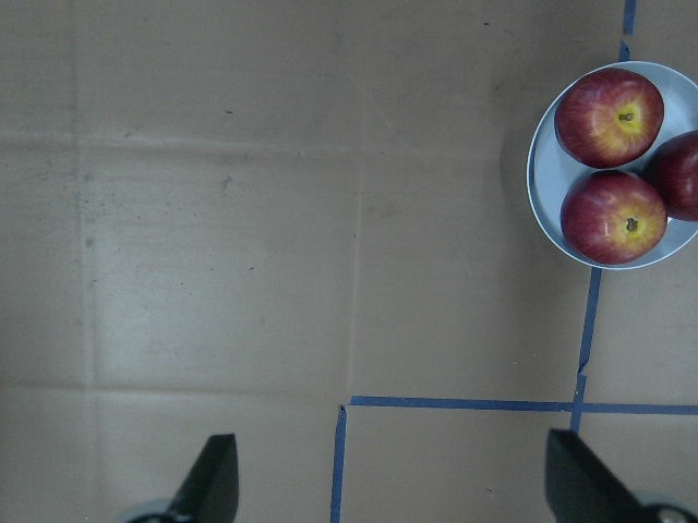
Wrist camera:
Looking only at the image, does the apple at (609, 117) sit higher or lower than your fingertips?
Higher
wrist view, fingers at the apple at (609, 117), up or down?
Up
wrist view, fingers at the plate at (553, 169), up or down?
Up
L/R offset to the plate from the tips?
Right: 0.171 m
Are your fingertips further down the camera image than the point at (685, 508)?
No
